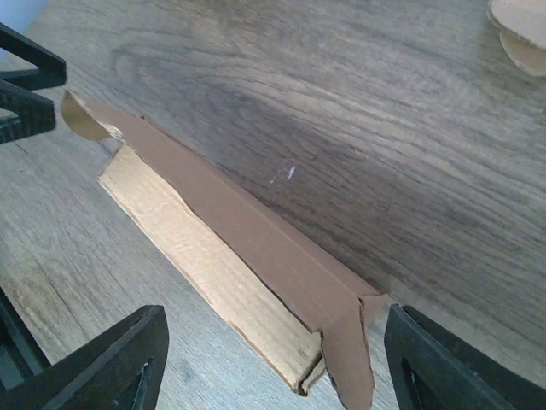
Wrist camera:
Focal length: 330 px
lateral delta fingertips to the box seen at (x=300, y=307)
Answer in inches. Right: 0.3 in.
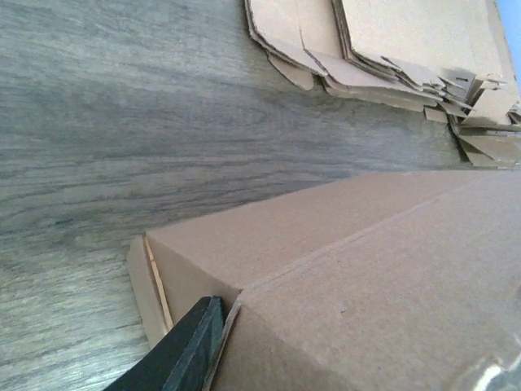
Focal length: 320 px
lateral delta fingertips to the paper box seen at (x=375, y=281)
Answer in inches. Right: 1.3 in.
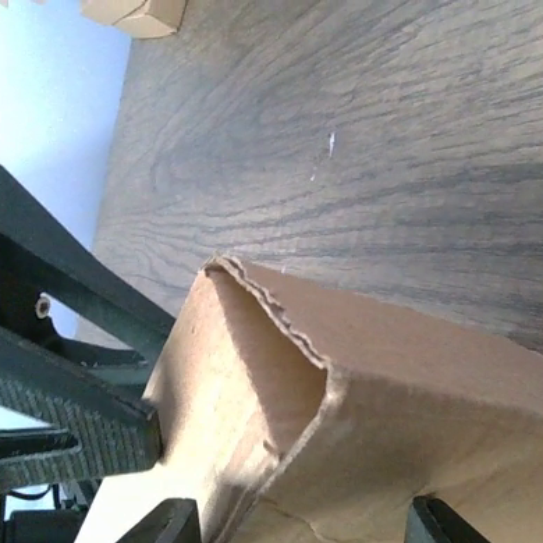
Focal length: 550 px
lateral delta fingertips to the box seen at (x=517, y=435)
Answer in inches. Right: 1.3 in.
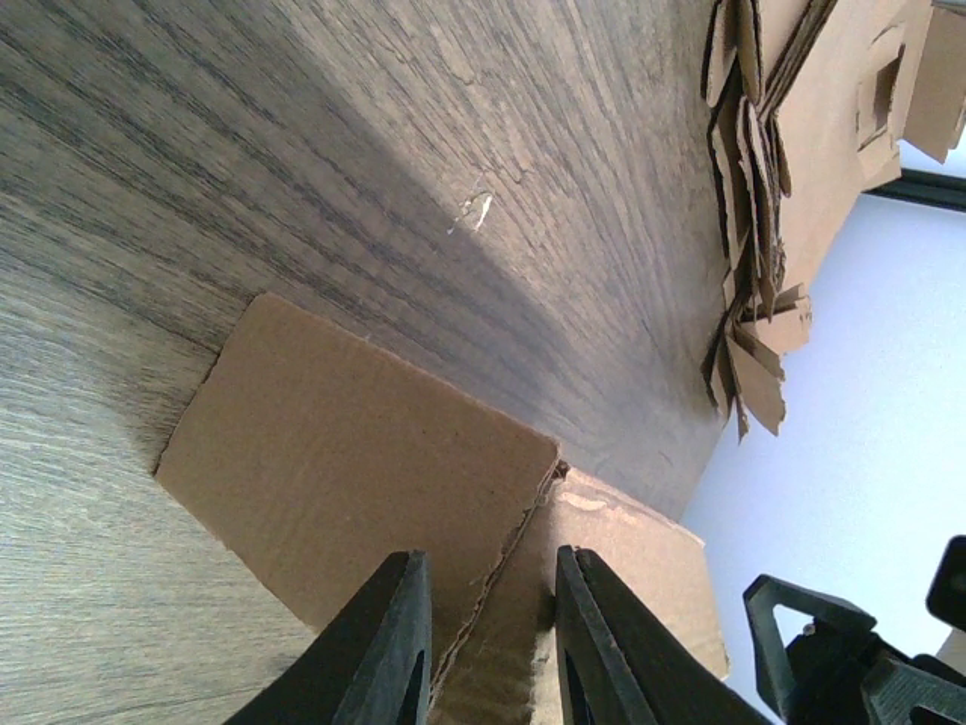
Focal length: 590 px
lateral delta fingertips to the box seen at (x=320, y=453)
Answer in inches. Left: 1.3 in.
